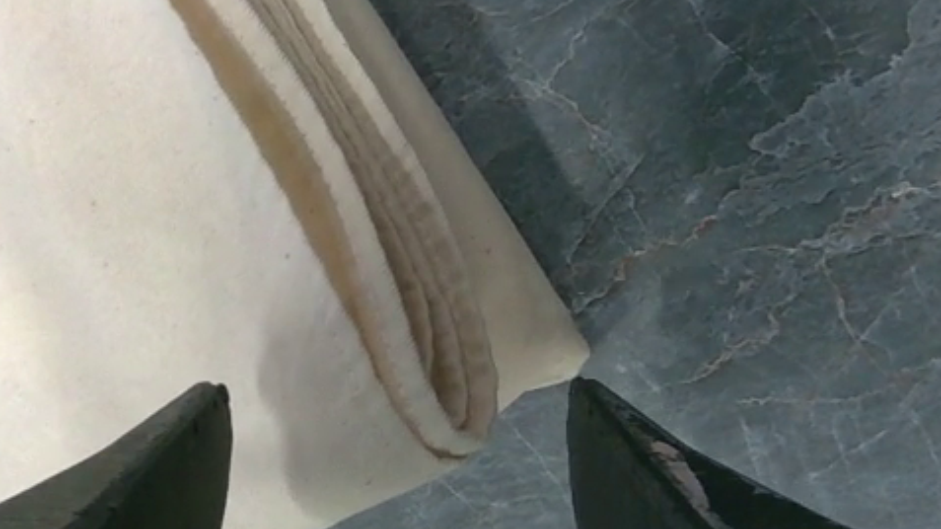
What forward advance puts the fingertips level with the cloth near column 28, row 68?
2.5 inches

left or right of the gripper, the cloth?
Left

